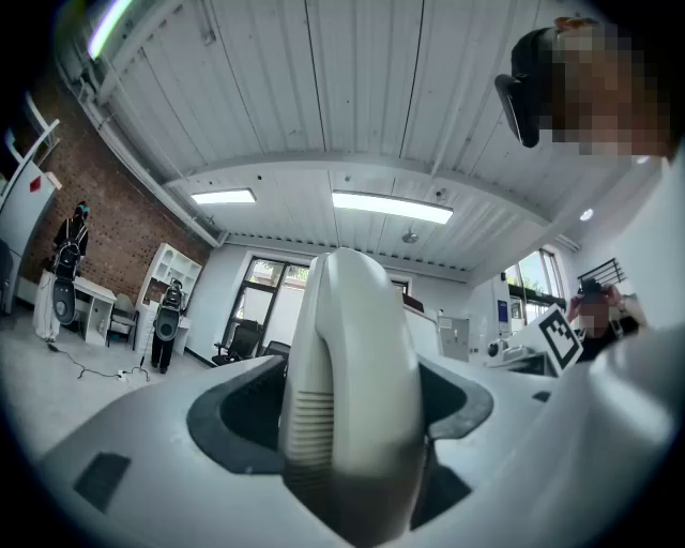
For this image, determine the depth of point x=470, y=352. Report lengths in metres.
2.03 metres
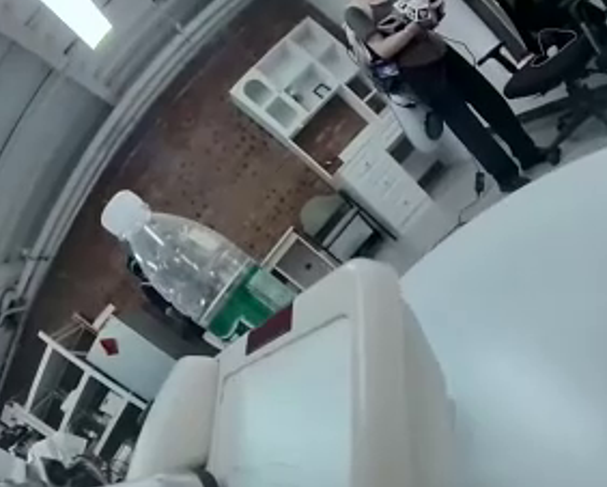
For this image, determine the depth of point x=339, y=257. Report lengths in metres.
3.11 metres
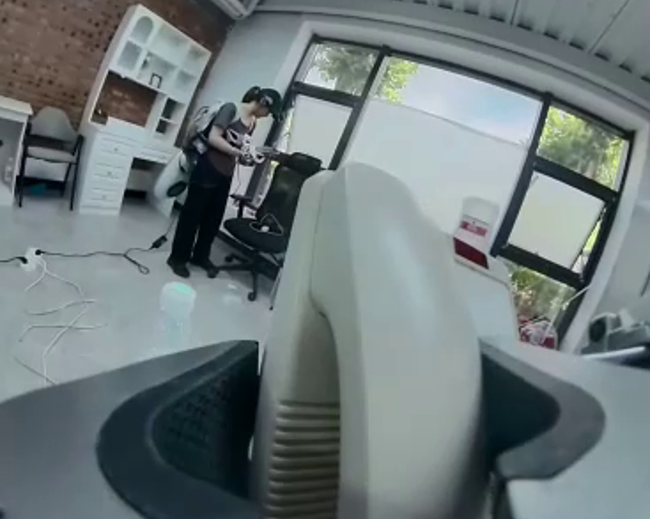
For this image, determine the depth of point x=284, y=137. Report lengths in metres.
2.86 metres
